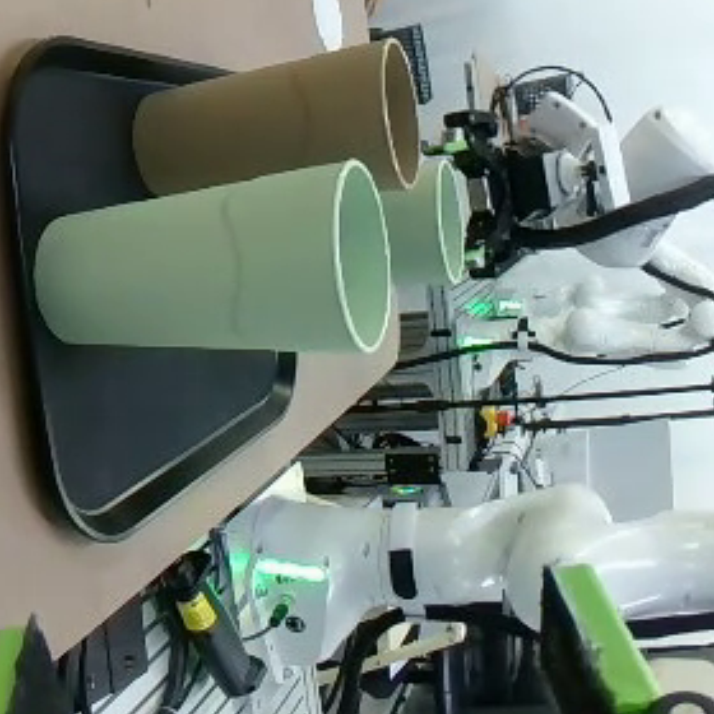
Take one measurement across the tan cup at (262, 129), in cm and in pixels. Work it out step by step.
Physical size: about 16.9 cm
Edge pixels: (133, 144), (414, 113)
Size in pixels = sqrt((414 - 133)^2 + (144 - 113)^2) = 283 px
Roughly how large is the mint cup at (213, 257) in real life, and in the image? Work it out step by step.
Physical size: about 17.2 cm
Edge pixels: (36, 257), (388, 257)
Size in pixels = 388 - 36 = 352 px
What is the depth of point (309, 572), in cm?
95.6
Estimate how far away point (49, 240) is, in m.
0.440
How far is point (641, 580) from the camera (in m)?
0.824
